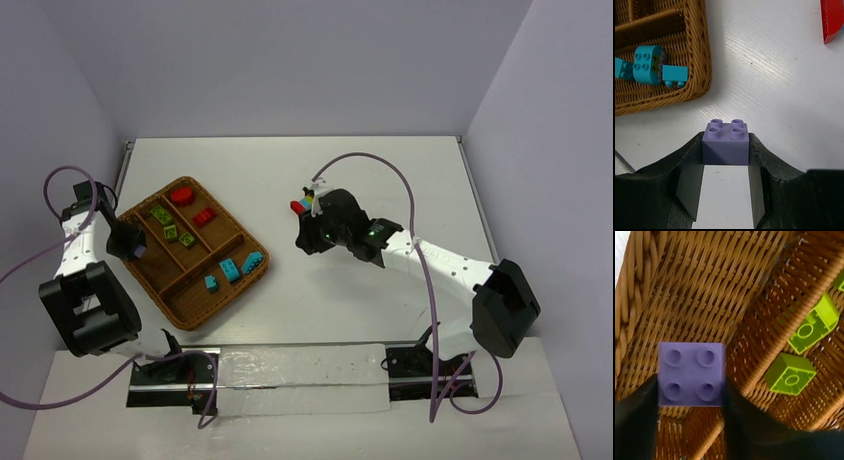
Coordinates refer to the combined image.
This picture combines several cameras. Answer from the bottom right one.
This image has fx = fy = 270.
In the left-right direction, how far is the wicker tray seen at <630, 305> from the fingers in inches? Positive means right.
-1.3

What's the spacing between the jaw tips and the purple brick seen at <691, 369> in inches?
0.6

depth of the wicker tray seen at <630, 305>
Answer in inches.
5.6

